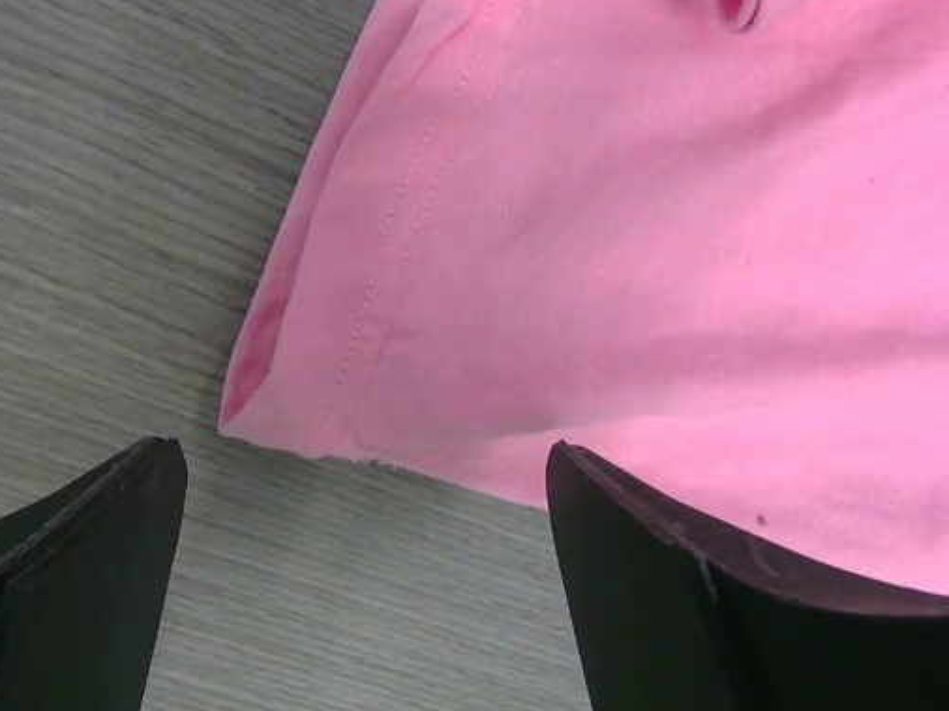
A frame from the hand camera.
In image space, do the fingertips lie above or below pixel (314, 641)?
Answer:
Above.
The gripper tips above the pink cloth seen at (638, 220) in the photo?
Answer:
No.
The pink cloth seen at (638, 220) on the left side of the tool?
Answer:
No.
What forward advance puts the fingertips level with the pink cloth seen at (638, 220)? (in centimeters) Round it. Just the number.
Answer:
5
